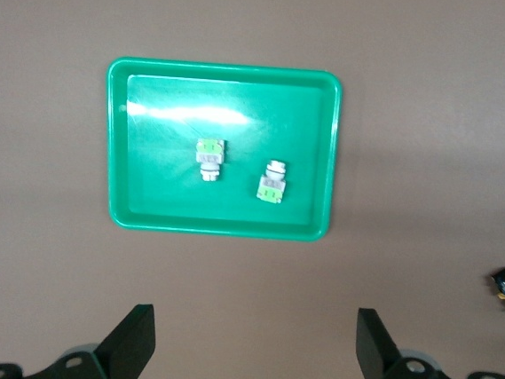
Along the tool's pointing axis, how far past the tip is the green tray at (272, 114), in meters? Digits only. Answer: 0.37
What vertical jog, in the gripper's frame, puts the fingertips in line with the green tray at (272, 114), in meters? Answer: up 0.16
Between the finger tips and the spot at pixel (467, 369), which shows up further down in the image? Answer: the spot at pixel (467, 369)
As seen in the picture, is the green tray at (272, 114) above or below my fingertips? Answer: above
